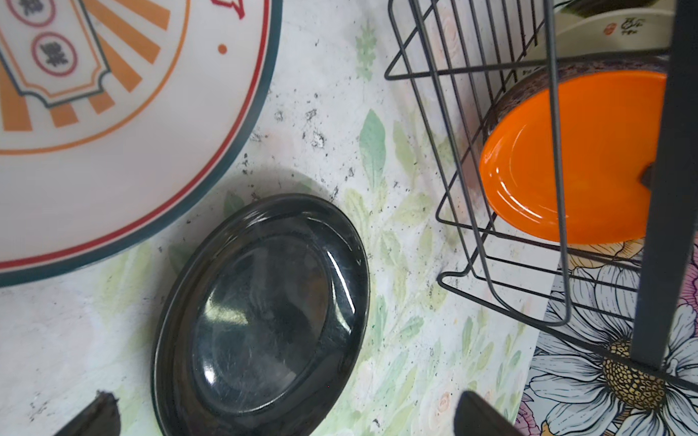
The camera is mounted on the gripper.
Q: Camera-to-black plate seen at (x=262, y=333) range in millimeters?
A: 193
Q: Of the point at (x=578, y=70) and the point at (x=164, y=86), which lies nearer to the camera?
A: point at (x=164, y=86)
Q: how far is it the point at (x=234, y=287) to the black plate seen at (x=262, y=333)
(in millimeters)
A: 36
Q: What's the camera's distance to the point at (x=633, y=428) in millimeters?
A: 670
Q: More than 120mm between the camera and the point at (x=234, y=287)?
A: Yes
